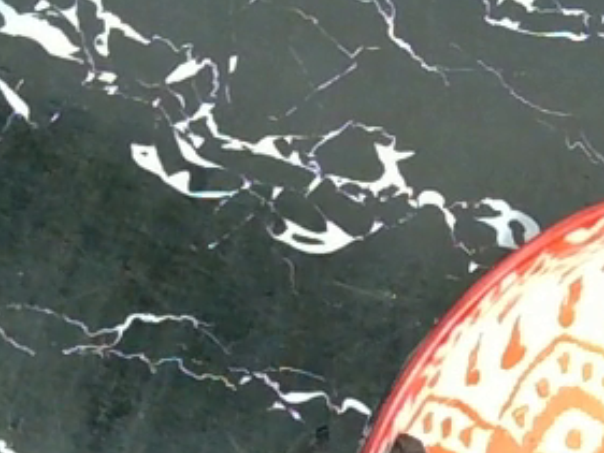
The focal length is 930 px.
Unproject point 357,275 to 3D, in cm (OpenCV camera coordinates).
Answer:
(2.0, 1.8, 32.3)

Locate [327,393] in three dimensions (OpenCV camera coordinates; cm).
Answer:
(0.9, 5.7, 31.1)

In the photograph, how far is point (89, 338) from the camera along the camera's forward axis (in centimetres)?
29.8

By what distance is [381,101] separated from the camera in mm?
340

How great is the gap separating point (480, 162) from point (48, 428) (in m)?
0.176

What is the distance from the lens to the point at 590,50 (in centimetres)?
36.7

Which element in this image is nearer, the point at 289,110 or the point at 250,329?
the point at 250,329

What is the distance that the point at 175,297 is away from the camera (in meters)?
0.307

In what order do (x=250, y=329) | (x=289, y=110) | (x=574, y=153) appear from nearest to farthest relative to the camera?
(x=250, y=329) → (x=289, y=110) → (x=574, y=153)

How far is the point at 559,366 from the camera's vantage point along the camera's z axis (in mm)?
160

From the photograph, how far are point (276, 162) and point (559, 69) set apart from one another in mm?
120

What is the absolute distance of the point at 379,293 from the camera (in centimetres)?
32.3

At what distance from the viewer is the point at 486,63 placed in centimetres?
35.4

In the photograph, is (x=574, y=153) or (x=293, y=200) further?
(x=574, y=153)

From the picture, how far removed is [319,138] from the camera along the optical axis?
331 mm

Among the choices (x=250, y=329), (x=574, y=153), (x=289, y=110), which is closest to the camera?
(x=250, y=329)

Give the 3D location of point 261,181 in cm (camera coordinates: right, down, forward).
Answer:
(-1.3, -1.4, 32.3)

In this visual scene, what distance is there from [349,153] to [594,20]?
0.120m

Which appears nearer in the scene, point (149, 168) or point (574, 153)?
point (149, 168)

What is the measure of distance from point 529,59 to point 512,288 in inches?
9.17

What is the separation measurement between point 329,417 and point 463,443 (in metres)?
0.157

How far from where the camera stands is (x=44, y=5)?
1.048ft
